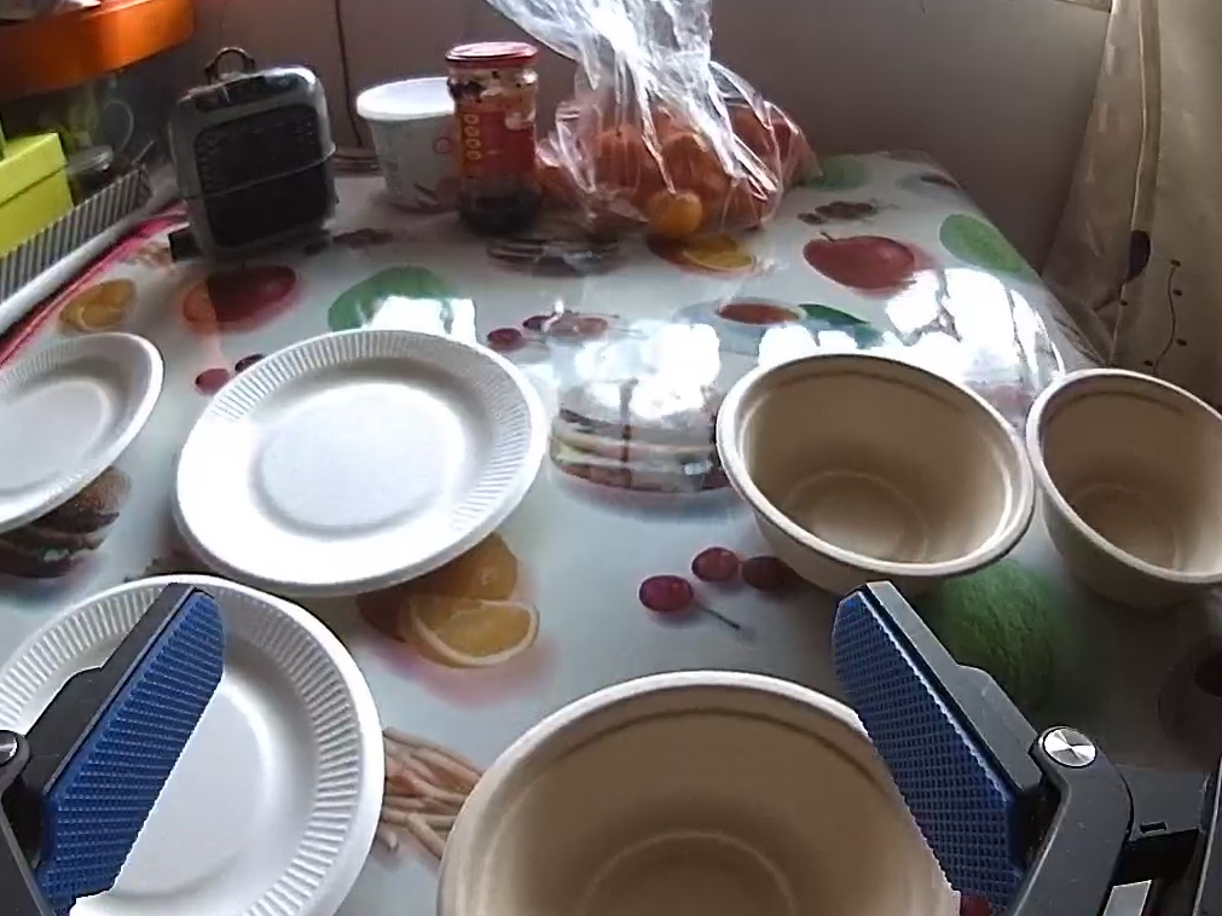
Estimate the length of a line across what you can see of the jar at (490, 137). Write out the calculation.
Actual size ≈ 5.7 cm
Edge pixels: (454, 138), (534, 137)
Apparent size = sqrt((534 - 454)^2 + (138 - 137)^2) = 80 px
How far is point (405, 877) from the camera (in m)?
0.189
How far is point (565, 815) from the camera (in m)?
0.184
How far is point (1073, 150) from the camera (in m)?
0.624
